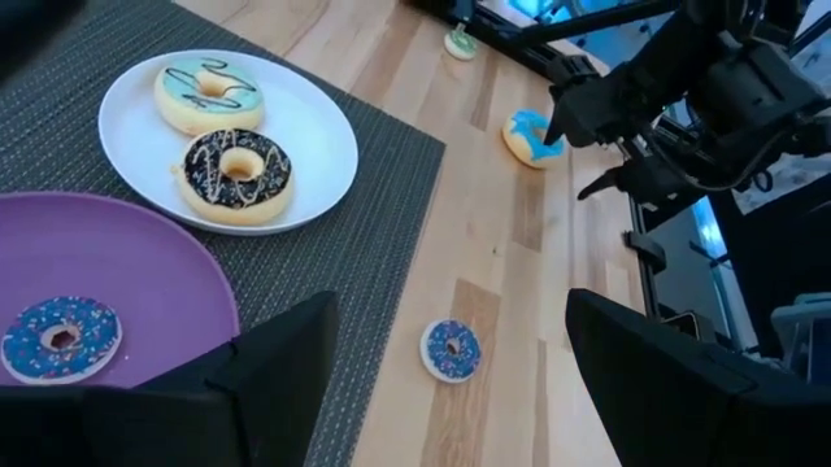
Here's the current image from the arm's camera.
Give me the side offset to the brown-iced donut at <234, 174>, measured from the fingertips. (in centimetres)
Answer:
15.0 centimetres to the left.
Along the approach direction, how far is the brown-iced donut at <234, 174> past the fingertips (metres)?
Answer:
0.218 metres.
